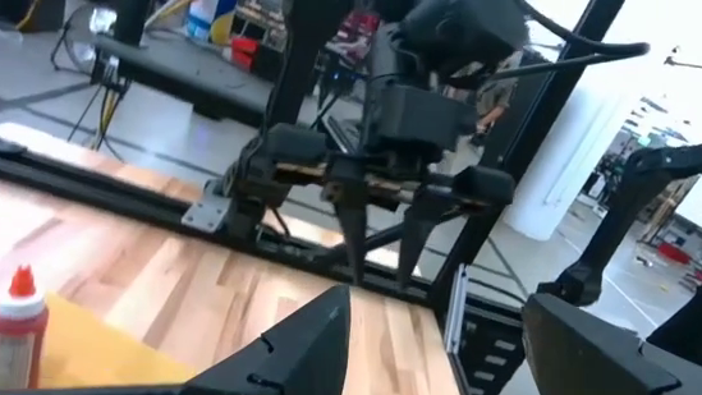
(1) I need the approach-axis distance from the fingertips to the red-filled vial.
Solution: Around 17.2 cm.
(2) From the end effector's own viewpoint, up or down to point at the red-filled vial?
Solution: Down.
(3) Measure the sideways offset of the red-filled vial from the jaws.
Solution: Left: 29.9 cm.
